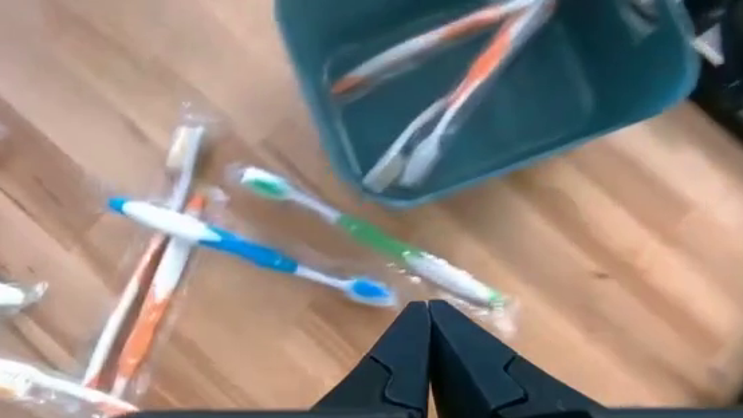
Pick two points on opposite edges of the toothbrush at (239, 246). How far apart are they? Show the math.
Actual span ≈ 18.7 cm
Opposite edges: (110, 201), (396, 302)
Span in pixels = √((396 − 110)² + (302 − 201)²) = 303 px
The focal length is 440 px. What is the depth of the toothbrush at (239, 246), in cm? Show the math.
Depth = focal length × actual span / span in pixels = 440 × 18.7 / 303 = 27.2 cm
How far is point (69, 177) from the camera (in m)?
0.276
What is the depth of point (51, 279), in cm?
26.8
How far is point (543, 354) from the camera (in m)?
0.289
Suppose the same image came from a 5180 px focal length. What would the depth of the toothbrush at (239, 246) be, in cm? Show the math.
Depth = focal length × actual span / span in pixels = 5180 × 18.7 / 303 = 319.7 cm
